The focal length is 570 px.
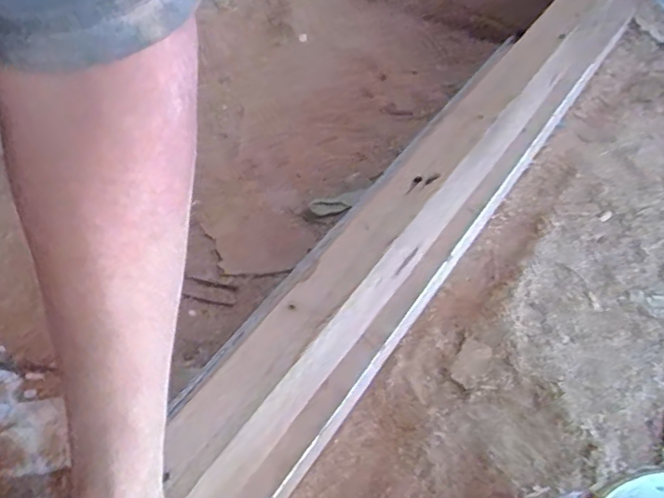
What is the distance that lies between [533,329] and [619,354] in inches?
3.69

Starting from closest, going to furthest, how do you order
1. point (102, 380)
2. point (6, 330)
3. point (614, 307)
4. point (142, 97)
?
point (142, 97)
point (102, 380)
point (6, 330)
point (614, 307)

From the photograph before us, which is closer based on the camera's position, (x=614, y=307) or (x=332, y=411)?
(x=332, y=411)

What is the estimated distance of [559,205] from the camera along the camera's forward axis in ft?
2.360

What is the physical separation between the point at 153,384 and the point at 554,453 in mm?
409

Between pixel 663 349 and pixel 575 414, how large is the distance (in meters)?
0.138

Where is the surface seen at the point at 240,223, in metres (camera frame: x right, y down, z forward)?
(-0.103, -0.028, 0.646)

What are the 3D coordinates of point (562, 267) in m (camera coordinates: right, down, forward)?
(0.267, 0.022, 0.667)

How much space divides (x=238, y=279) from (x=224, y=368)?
0.647 feet

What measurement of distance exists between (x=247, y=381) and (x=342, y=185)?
13.52 inches

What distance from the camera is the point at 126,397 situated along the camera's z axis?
26.3 cm

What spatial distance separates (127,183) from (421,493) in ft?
1.304

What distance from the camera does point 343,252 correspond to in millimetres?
481

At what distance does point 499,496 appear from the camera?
0.503 meters

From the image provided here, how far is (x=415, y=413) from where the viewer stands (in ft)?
1.785

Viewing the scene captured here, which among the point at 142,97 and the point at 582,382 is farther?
the point at 582,382

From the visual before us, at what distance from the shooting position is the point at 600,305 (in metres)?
0.643

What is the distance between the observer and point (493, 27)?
2.922ft

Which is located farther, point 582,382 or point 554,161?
point 554,161

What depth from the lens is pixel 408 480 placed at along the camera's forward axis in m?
0.506

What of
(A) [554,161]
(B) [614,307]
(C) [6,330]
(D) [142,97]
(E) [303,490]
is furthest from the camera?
(A) [554,161]

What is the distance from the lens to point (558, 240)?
685 mm

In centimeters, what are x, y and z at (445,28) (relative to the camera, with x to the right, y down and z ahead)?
(18.4, -35.7, 95.0)
